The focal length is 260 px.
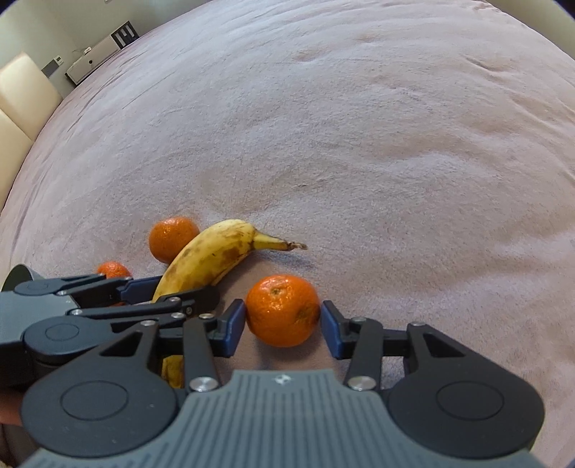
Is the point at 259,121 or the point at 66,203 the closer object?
the point at 259,121

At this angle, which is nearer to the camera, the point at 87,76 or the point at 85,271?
the point at 85,271

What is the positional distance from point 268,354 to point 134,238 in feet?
0.661

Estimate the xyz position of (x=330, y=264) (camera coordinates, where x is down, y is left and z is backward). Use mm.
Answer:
(16, -33, -191)

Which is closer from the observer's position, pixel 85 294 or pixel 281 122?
pixel 85 294

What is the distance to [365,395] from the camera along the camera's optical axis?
5.0cm

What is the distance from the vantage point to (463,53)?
255 mm

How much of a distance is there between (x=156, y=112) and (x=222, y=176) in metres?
0.265

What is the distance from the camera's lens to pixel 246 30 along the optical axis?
0.466 metres

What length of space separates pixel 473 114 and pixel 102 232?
1.527 ft

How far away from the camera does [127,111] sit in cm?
46.0

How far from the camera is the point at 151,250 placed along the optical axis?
22.5cm

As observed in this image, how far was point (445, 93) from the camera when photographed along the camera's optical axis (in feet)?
0.747

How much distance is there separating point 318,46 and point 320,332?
400 millimetres

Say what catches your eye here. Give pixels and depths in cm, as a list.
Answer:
- mandarin [282, 309]: 13.5 cm
- banana [208, 259]: 18.7 cm

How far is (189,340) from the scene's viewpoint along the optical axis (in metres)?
0.081

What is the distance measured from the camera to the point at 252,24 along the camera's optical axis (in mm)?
480

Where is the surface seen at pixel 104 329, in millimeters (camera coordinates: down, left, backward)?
(40, 83, -100)
